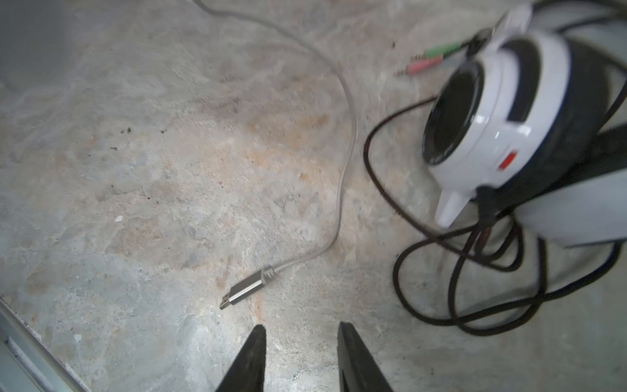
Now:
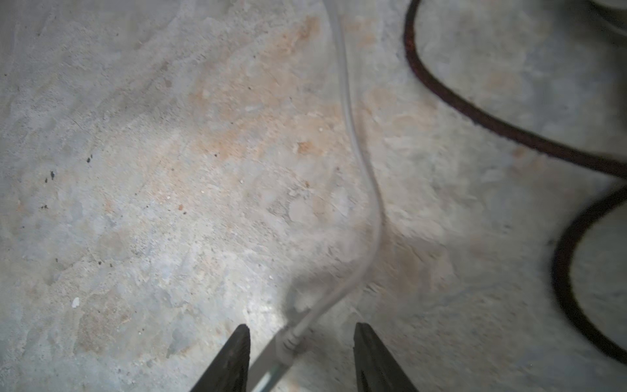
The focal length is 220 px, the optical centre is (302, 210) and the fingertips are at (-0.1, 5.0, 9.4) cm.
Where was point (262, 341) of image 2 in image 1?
[249, 271]
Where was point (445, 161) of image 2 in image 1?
[366, 206]
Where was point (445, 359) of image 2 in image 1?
[340, 298]
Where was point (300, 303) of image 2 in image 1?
[276, 255]
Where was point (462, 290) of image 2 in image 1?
[356, 267]
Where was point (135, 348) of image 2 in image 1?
[158, 258]
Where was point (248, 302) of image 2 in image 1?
[246, 248]
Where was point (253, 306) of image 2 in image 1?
[249, 251]
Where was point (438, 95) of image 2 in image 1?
[370, 176]
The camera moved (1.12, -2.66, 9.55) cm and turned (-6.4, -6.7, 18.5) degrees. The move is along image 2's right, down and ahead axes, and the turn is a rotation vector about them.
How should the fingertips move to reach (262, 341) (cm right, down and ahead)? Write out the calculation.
In image 1: (249, 271)
Lens distortion: small
With the camera's turn undone = (249, 271) rotated by (6.4, 6.7, -18.5) degrees = (293, 254)
Shift in y = 254 - 341 = -87 px
Pixels from centre = 254 - 210 = 44 px
Depth = (focal length * move down - pixels from centre * move ahead) / shift = (220 * (-2.66) - 44 * 9.55) / (-87) = (-585.2 - 420.2) / (-87) = -1005.4 / (-87) = 11.6 cm
Right of the camera ~ -2.0 cm
Down from the camera ~ 6.5 cm
From the fingertips = (right, down, depth) - fingertips = (-2.0, 6.5, 11.6) - (-0.1, 5.0, 9.4) = (-1.9, 1.5, 2.2) cm
Would closing now pinch that exact spot? no
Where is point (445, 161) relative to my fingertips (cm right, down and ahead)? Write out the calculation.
In image 1: (366, 206)
Lens distortion: small
With the camera's turn undone = (366, 206) rotated by (6.4, 6.7, -18.5) degrees = (387, 155)
Shift in x = 387 - 445 = -58 px
Pixels from centre = 387 - 302 = 85 px
Depth = (focal length * move right - pixels from centre * move ahead) / shift = (220 * 1.12 - 85 * 9.55) / (-58) = (246.4 - 811.75) / (-58) = -565.35 / (-58) = 9.7 cm
Right of the camera ~ 6.4 cm
Down from the camera ~ -2.0 cm
From the fingertips = (right, down, depth) - fingertips = (6.4, -2.0, 9.7) - (-0.1, 5.0, 9.4) = (6.5, -7.0, 0.3) cm
Would closing now pinch that exact spot? no
